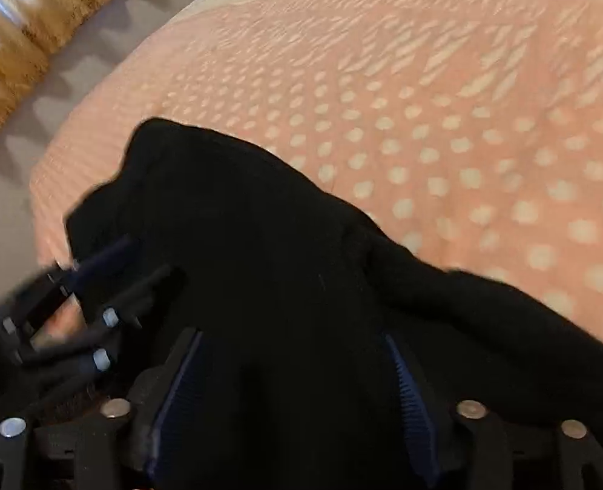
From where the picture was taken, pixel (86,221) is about 24.9cm away.
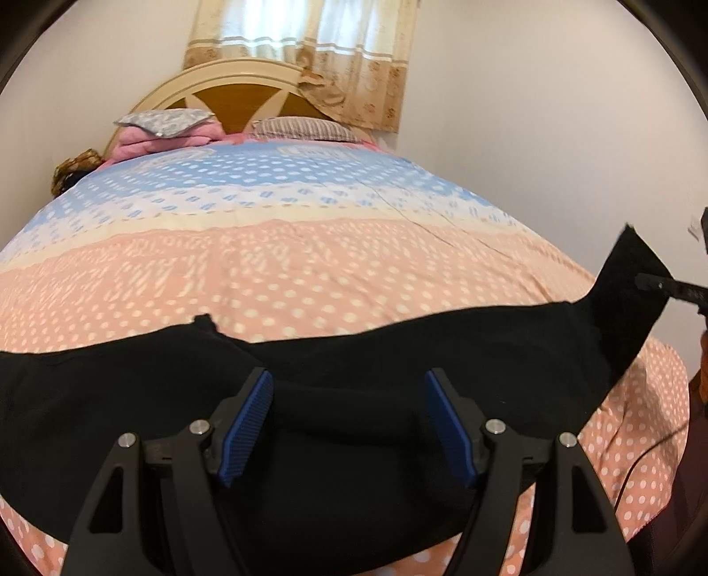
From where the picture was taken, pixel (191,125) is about 91.2cm away.
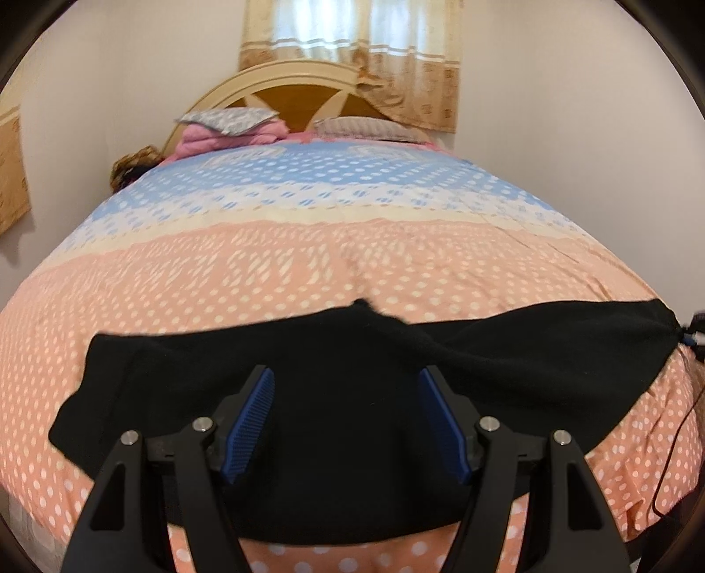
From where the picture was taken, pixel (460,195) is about 58.6cm away.
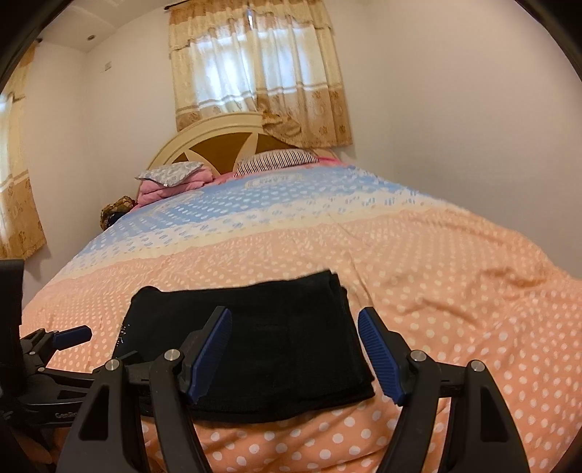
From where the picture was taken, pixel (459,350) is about 17.4cm away.
